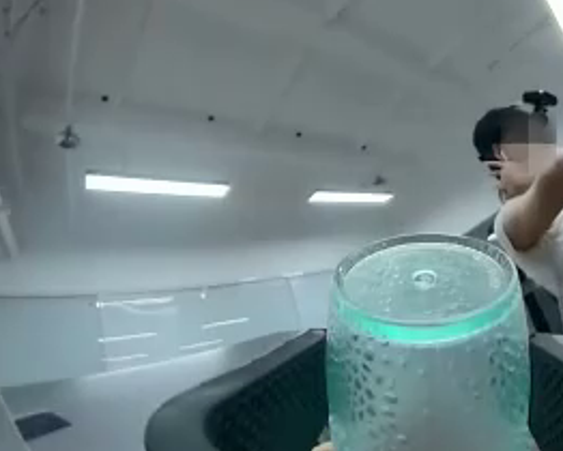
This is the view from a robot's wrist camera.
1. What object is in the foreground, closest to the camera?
a clear, teal-tinted textured cup
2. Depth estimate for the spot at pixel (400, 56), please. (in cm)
295 centimeters.
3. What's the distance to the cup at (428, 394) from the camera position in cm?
7 centimeters.
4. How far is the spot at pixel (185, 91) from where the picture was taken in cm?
314 centimeters.
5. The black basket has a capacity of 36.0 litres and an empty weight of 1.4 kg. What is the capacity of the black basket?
The black basket has a capacity of 36.0 litres.
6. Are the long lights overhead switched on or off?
The long lights overhead are switched on.
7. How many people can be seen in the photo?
There is one person in view.
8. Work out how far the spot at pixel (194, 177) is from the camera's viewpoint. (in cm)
409 centimeters.
